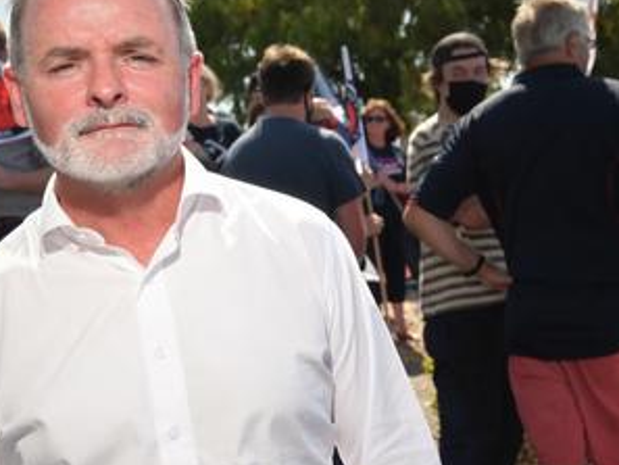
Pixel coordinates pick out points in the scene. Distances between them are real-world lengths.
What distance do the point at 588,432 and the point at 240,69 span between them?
17564 mm

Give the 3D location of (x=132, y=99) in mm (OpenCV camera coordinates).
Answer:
(-280, -211, 1563)

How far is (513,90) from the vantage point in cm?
330

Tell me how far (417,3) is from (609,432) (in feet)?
56.8

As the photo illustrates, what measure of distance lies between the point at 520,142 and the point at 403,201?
21.0 feet

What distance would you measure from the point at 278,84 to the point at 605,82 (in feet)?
4.86

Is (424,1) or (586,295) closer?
(586,295)

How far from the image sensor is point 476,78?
402 cm

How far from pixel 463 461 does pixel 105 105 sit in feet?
9.11

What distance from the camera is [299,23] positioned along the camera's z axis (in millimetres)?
19223

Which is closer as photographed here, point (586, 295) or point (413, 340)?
point (586, 295)

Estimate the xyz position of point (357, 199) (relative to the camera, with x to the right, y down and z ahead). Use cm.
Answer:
(20, -14, 423)

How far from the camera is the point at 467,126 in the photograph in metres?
3.37

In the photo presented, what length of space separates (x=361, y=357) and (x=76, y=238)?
1.62 feet

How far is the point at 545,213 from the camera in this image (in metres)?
3.18

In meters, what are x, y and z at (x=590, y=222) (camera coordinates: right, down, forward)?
(0.88, -0.03, 3.15)

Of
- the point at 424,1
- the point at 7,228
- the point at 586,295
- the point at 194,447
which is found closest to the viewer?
the point at 194,447

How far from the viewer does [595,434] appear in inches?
128

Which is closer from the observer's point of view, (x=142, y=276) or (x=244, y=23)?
(x=142, y=276)

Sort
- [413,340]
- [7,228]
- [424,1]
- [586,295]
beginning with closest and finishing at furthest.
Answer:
[586,295] → [7,228] → [413,340] → [424,1]

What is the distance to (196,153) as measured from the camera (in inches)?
195

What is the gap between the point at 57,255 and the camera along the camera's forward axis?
1.57 m

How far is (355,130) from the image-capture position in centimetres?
770
